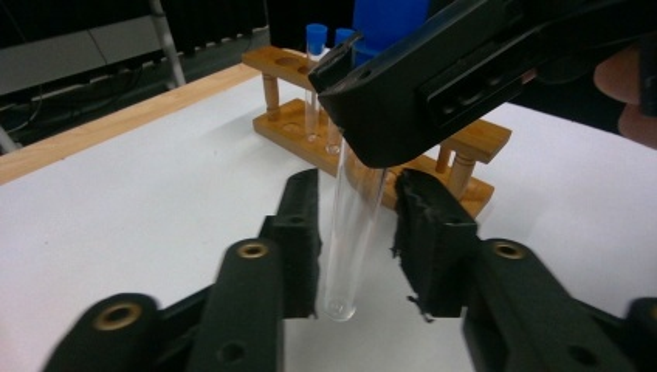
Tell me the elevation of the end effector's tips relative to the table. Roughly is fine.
5 inches

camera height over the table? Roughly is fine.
8 inches

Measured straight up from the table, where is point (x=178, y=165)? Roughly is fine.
0 inches

